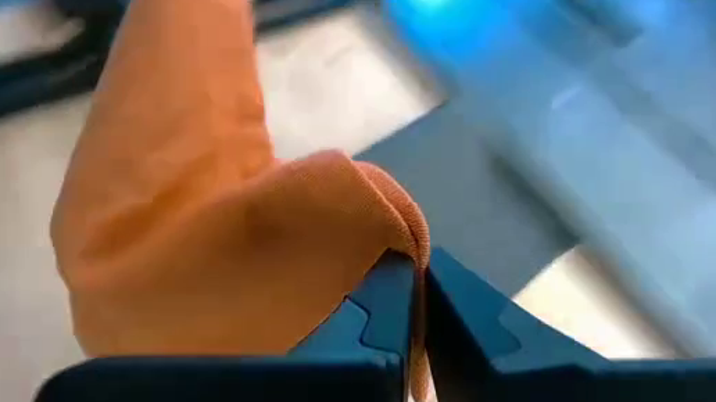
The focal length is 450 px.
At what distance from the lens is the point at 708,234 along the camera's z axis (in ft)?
6.503

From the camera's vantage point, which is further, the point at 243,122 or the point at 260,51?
the point at 260,51

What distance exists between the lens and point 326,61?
2.256 ft

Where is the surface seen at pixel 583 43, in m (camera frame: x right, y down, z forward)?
(1.302, -0.909, 2.508)

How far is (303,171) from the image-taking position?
12.5 cm

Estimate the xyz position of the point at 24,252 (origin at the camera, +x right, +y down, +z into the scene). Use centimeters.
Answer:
(-34.4, 5.4, 47.5)

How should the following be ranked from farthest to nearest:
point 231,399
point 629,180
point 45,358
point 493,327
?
point 629,180 > point 45,358 > point 493,327 > point 231,399

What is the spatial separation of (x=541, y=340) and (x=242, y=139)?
4.81 inches

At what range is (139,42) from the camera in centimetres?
15.4

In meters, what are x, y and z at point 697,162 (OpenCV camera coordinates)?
(1.708, -0.191, 2.175)

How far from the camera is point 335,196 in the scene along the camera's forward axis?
12.1cm

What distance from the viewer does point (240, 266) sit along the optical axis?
141 millimetres

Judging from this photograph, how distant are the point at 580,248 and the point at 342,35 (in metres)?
0.483

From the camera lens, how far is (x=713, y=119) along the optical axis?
2333mm

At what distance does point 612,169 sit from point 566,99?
44.4cm

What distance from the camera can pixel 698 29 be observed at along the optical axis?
2.672 metres

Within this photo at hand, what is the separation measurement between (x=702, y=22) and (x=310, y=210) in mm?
3566

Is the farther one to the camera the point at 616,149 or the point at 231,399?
the point at 616,149

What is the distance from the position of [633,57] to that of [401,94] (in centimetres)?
247.6

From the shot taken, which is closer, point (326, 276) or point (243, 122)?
point (326, 276)

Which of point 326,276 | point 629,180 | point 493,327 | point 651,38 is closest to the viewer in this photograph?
point 493,327

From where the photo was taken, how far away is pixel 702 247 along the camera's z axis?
194.8 cm

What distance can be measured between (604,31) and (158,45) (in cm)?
302.5
